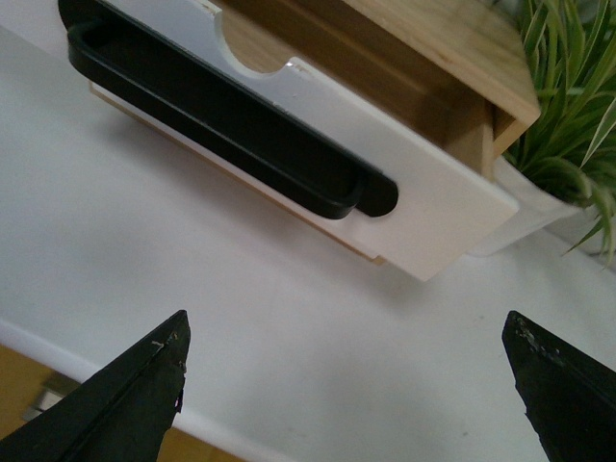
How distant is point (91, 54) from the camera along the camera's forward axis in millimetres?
181

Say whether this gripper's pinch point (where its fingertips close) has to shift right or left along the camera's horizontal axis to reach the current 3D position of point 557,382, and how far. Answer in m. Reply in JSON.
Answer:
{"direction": "right", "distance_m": 0.045}

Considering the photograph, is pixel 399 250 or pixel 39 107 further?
pixel 39 107

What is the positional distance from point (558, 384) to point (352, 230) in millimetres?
167

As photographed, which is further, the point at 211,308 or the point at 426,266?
the point at 211,308

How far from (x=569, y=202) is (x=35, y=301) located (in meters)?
0.499

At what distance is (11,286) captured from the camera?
0.840 feet

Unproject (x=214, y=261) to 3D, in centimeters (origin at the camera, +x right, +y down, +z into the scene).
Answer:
(-8.2, 2.2, 33.3)

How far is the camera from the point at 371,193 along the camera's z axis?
21.4 cm

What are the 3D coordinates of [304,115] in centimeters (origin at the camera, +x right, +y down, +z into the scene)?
(-0.2, -6.3, 20.2)

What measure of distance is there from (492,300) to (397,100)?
269 mm

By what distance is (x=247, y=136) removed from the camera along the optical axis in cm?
19.7

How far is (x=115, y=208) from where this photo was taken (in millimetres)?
323

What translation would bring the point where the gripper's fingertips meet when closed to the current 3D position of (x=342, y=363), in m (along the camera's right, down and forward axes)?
(0.021, 0.087, 0.227)

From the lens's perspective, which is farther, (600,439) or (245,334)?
(245,334)

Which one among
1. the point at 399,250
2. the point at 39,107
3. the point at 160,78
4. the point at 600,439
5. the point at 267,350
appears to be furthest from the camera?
the point at 39,107

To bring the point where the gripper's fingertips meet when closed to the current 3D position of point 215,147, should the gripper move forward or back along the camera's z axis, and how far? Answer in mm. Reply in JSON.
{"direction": "forward", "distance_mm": 93}

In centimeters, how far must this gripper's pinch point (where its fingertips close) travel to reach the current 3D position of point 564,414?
5.3

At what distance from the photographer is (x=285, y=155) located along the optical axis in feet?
0.662

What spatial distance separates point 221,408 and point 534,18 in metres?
0.448

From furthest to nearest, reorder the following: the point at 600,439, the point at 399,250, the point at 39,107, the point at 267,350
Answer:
the point at 39,107 → the point at 267,350 → the point at 399,250 → the point at 600,439

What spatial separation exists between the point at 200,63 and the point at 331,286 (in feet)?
0.773

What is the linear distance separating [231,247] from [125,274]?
91 millimetres

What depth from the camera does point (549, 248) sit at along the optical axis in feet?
1.972

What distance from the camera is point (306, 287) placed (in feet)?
1.176

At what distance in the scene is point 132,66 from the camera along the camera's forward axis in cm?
19.3

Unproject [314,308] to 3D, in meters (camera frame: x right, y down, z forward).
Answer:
(0.005, 0.066, 0.349)
